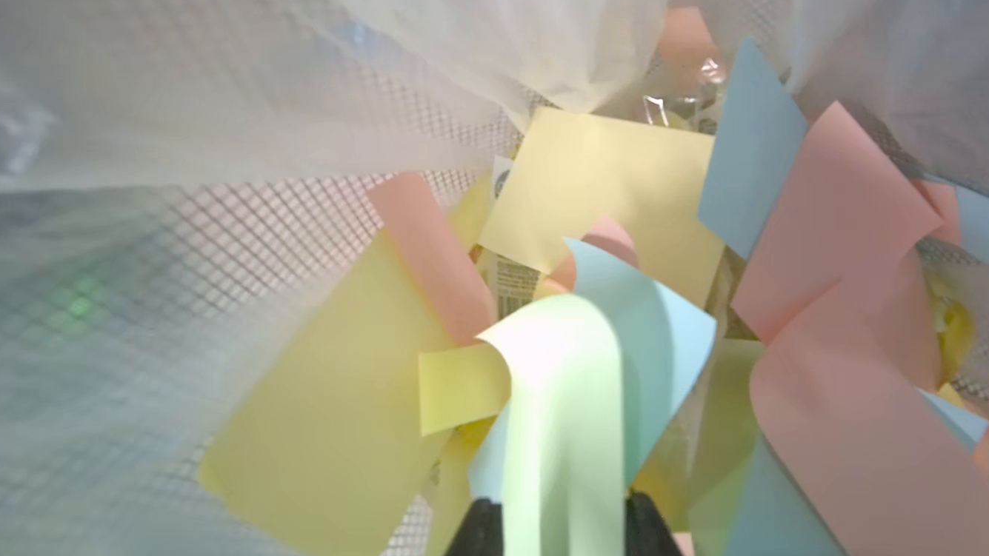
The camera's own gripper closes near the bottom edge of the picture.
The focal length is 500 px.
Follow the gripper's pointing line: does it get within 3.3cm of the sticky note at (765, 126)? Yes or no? no
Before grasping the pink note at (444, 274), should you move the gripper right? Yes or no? no
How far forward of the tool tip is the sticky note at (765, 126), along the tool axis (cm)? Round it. 7cm forward.
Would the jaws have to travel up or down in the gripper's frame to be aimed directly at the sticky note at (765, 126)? It's up.
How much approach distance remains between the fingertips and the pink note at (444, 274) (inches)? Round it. It's 3in.
